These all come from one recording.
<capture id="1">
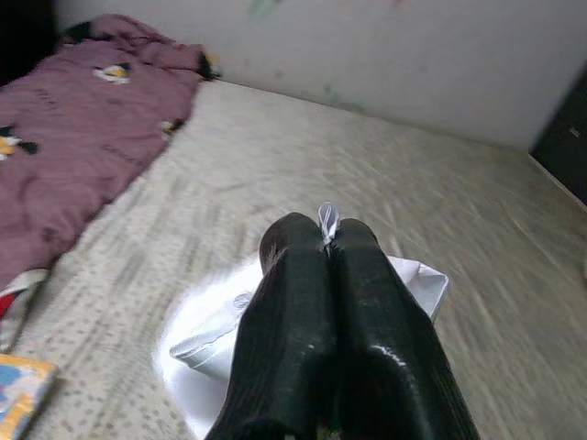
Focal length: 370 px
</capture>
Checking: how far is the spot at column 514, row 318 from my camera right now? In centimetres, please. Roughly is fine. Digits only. 69
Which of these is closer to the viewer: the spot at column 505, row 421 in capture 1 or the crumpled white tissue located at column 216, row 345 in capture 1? crumpled white tissue located at column 216, row 345 in capture 1
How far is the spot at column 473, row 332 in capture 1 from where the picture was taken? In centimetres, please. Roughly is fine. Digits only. 63
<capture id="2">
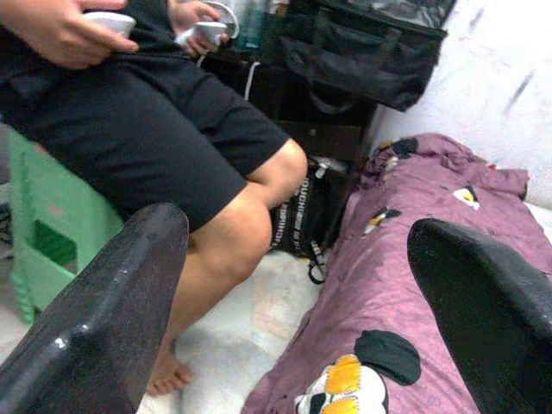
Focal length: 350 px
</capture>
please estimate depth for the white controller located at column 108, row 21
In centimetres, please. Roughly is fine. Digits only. 48
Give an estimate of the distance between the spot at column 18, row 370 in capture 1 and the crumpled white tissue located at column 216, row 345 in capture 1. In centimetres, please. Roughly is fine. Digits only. 44
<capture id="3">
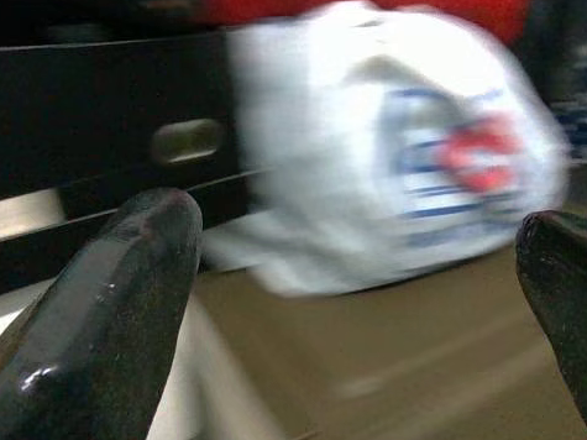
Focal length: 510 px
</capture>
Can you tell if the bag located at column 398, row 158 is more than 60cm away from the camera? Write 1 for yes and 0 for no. 0
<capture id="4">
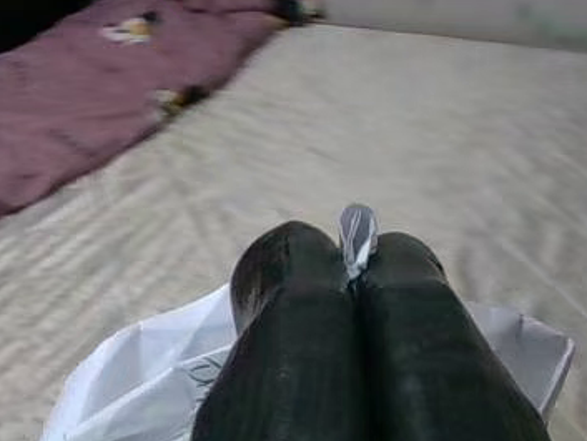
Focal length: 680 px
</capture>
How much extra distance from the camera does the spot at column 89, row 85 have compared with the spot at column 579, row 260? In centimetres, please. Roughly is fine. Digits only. 38
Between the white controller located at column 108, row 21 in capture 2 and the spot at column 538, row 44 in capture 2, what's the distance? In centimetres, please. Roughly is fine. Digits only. 122
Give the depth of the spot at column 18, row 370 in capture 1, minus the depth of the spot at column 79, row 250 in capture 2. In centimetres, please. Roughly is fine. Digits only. -29
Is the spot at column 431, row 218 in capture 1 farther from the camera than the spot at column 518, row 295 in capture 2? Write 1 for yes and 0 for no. 1
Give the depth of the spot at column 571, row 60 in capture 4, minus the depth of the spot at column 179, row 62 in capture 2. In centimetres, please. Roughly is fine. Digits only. 44
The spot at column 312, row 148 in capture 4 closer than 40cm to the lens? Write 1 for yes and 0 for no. 0
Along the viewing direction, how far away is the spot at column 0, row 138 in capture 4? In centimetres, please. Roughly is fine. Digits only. 90
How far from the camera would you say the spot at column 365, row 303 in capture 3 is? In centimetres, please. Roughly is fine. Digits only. 37
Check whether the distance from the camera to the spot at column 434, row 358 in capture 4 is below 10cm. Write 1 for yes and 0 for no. 1
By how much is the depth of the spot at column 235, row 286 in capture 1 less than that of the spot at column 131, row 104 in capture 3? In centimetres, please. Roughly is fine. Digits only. 17
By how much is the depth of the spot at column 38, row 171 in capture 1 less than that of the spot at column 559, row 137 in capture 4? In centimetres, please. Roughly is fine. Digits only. 21
